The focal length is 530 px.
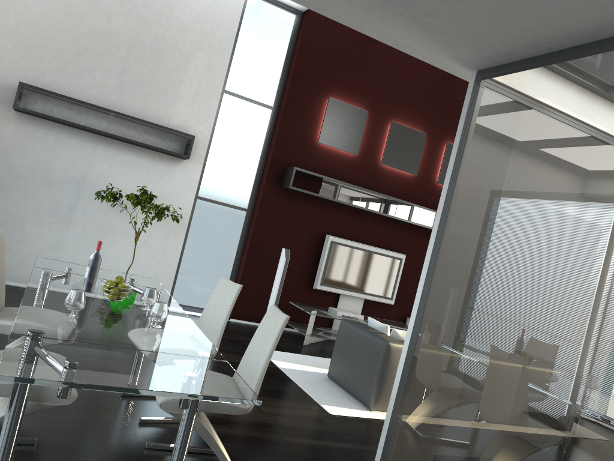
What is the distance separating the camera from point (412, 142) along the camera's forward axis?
8299 millimetres

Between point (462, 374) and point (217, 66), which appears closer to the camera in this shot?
point (462, 374)

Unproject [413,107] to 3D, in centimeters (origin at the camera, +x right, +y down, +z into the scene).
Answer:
(166, -192, 831)

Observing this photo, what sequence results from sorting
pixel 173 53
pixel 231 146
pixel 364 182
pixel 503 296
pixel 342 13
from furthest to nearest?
pixel 364 182, pixel 231 146, pixel 173 53, pixel 342 13, pixel 503 296

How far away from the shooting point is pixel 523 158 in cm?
289

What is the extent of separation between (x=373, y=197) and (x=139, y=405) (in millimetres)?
4979

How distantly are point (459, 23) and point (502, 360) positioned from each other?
177 centimetres

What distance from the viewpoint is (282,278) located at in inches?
285

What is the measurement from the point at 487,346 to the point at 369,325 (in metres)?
2.75

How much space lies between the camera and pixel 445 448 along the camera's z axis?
2915 millimetres

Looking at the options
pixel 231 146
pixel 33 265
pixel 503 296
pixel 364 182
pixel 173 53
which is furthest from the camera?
pixel 364 182

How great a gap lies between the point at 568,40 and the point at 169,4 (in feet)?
17.5

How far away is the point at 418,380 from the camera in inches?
127

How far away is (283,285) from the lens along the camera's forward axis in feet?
25.2

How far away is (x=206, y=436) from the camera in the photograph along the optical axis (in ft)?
9.22

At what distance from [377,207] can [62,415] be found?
5487 mm

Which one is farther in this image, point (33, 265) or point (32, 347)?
point (33, 265)

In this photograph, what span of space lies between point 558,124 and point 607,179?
449 millimetres

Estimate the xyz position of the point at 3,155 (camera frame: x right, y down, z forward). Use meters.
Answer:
(-3.48, -0.86, 6.09)

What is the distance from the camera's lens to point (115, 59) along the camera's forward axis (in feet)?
21.3

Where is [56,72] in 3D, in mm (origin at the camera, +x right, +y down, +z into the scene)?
(-2942, -1852, 6233)

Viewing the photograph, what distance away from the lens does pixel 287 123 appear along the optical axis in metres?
7.48
